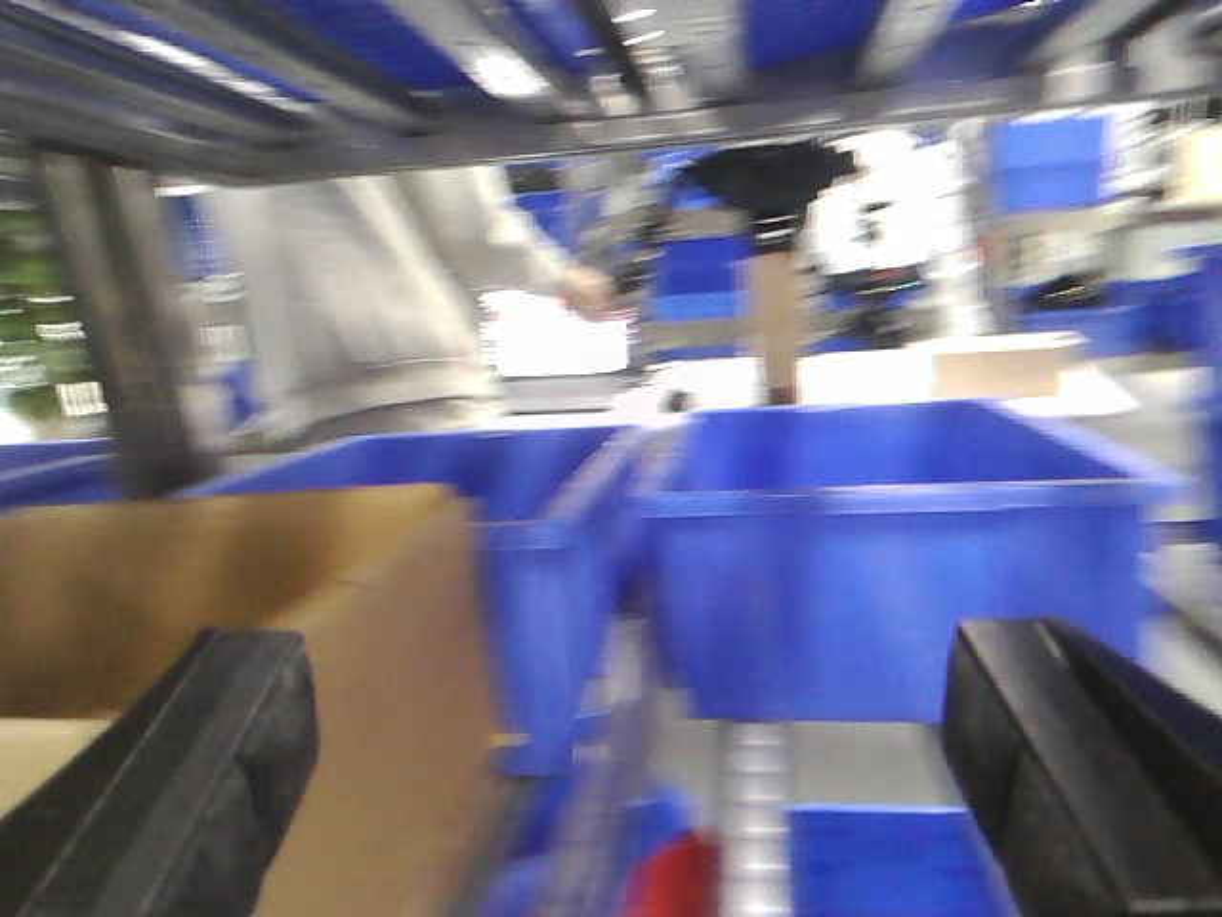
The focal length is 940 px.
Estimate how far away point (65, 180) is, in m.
0.86
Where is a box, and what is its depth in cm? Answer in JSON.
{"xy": [107, 587], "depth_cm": 64.3}
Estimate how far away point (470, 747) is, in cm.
54.2
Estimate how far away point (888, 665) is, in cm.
63.8
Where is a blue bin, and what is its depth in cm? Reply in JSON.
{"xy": [825, 539], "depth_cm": 62.5}
